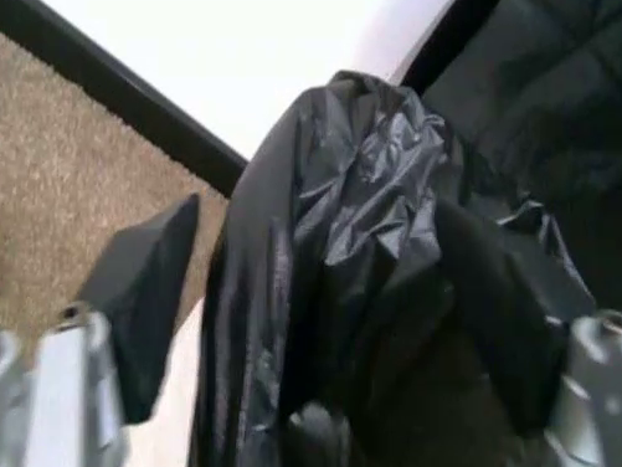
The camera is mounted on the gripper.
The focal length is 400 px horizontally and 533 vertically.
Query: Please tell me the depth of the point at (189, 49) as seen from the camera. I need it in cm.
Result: 36.0 cm
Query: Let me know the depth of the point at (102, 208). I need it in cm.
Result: 37.1 cm
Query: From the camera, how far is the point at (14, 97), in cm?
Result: 35.3 cm
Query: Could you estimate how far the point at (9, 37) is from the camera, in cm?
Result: 36.3 cm
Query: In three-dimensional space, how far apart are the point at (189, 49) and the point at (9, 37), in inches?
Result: 7.1 in
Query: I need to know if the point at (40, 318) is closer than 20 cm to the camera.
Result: no
